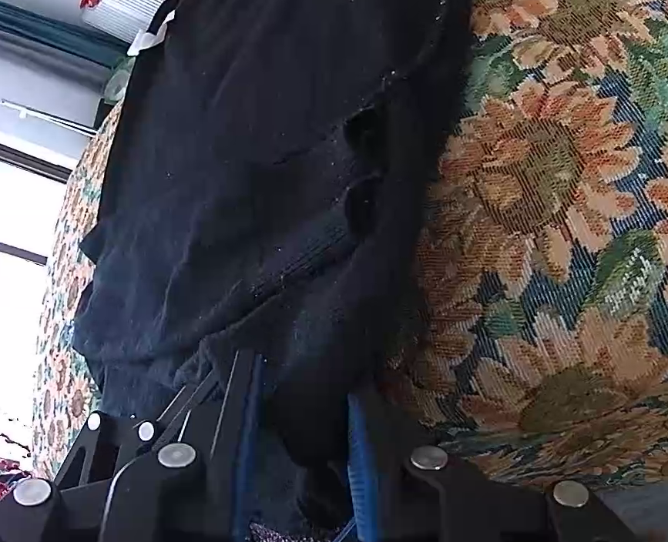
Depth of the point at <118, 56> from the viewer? Roughly 266 centimetres
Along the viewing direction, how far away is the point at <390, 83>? Roughly 19 centimetres
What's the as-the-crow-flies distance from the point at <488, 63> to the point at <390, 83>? Roughly 4 centimetres
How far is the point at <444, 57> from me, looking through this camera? Roughly 19 centimetres
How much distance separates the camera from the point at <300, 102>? Roughly 25 centimetres
